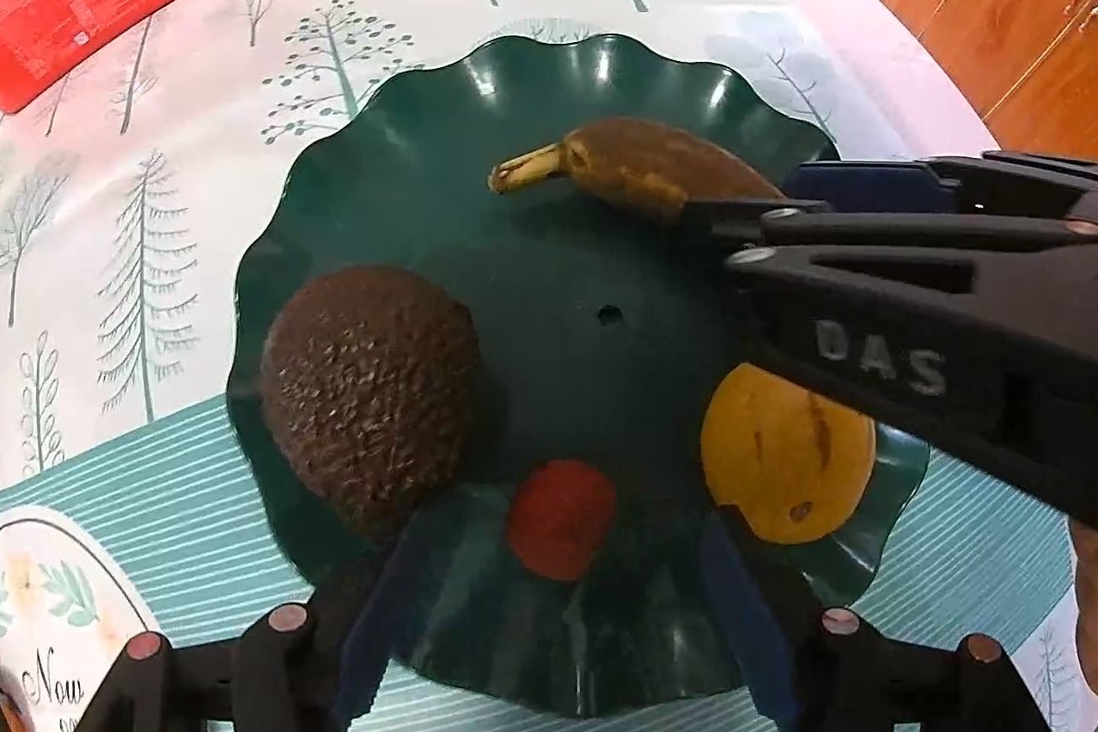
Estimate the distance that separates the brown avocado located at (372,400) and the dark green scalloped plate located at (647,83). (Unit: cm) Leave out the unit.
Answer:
16.5
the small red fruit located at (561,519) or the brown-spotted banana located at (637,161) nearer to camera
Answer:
small red fruit
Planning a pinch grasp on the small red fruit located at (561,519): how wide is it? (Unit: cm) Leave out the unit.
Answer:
2.7
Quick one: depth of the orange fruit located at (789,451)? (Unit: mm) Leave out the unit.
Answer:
120
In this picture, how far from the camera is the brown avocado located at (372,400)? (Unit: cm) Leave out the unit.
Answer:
11.6
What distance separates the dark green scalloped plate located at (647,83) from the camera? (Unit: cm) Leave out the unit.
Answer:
18.8
